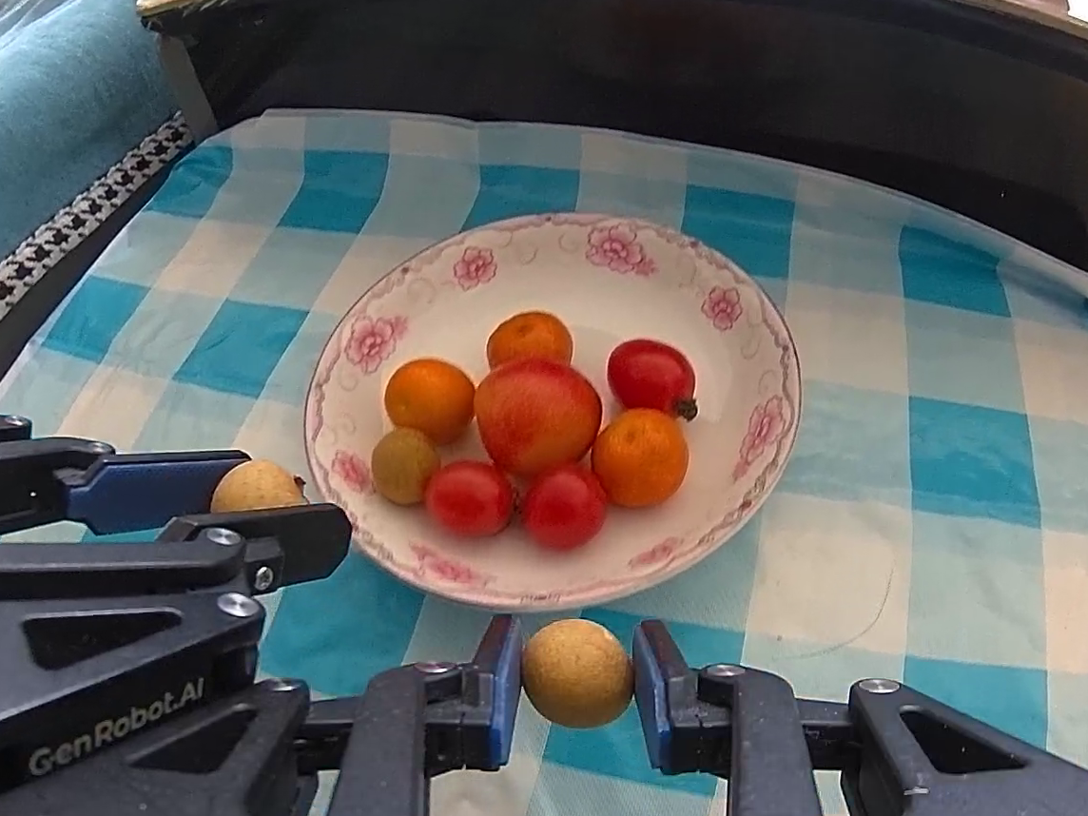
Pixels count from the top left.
### Planning a pinch grasp on the larger orange-red fruit at column 535, row 408: how wide is it?
(A) 4.2 centimetres (B) 6.8 centimetres (C) 2.6 centimetres
A

### For the red cherry tomato at column 647, row 374 and the small yellow-green fruit at column 256, row 485, whose distance to the camera is larger?
(A) the small yellow-green fruit (B) the red cherry tomato
B

